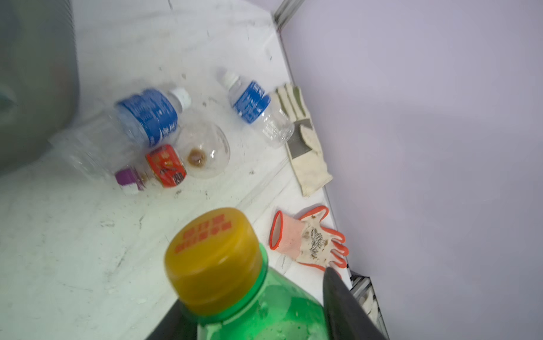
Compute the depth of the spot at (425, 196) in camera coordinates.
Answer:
That's 40.9 centimetres.
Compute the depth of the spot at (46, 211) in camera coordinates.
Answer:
That's 21.3 centimetres.
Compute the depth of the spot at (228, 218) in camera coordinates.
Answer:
That's 7.5 centimetres.
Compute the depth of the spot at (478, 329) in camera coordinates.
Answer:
That's 38.2 centimetres.
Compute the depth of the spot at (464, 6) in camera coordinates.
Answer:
That's 32.5 centimetres.
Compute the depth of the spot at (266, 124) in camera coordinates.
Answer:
That's 39.8 centimetres.
